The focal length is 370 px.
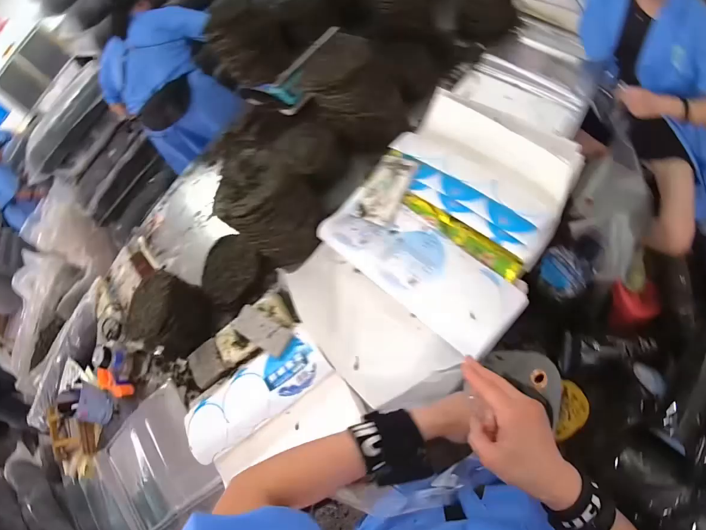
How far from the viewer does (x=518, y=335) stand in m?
1.295

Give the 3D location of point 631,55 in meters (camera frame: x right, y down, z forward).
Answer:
(0.755, -0.555, 0.638)

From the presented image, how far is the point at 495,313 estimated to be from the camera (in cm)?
65.7

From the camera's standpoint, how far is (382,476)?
0.377 meters

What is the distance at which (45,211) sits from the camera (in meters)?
1.687

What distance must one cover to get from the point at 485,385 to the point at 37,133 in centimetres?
243.8

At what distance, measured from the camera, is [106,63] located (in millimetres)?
1159

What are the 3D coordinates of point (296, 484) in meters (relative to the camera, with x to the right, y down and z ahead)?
(-0.053, 0.219, 0.316)

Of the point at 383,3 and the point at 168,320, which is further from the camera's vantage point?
the point at 383,3

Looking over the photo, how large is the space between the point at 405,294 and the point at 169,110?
112.3 centimetres

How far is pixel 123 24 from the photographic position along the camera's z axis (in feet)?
3.590

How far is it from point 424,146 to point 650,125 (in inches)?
33.26

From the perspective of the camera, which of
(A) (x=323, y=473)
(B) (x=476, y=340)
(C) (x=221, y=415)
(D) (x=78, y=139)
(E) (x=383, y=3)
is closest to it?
(A) (x=323, y=473)

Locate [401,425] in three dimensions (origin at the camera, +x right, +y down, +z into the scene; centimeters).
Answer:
(5.5, 17.3, 36.9)

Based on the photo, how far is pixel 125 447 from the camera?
0.876 metres

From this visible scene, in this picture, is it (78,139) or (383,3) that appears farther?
(78,139)

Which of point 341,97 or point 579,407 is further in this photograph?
point 579,407

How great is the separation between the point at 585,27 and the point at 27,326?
248.9 cm

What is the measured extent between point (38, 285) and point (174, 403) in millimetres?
1021

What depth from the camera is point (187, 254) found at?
116.8 centimetres

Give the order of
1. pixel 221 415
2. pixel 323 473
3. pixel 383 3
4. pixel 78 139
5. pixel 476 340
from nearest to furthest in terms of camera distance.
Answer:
pixel 323 473
pixel 476 340
pixel 221 415
pixel 383 3
pixel 78 139

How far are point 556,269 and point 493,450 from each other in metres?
0.909

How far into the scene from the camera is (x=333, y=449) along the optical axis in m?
0.348
